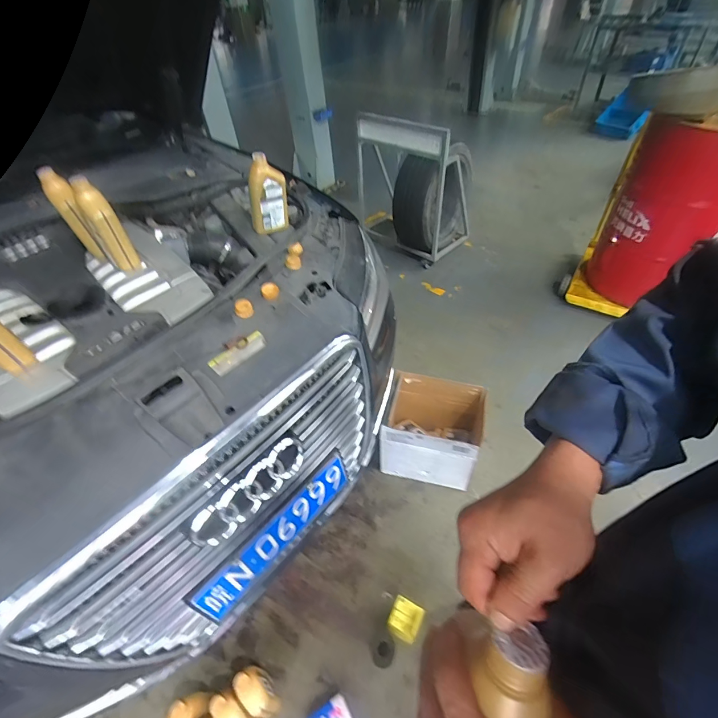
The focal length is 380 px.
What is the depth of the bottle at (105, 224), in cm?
96.5
